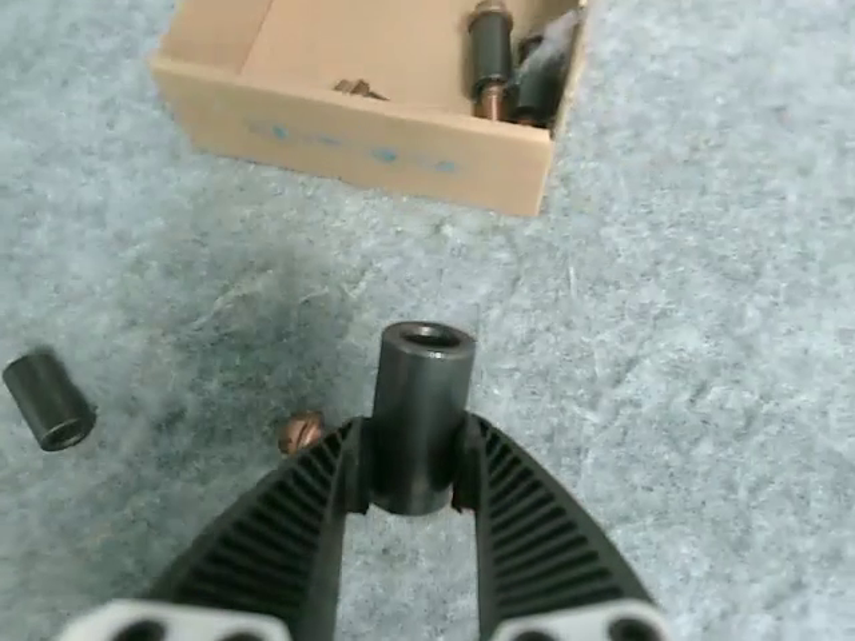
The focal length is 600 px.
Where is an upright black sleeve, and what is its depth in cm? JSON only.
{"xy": [424, 387], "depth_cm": 12.0}
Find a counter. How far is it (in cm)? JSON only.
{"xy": [695, 335], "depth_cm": 22.5}
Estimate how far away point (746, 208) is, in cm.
24.3
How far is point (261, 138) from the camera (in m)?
0.243
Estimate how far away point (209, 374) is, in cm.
23.1
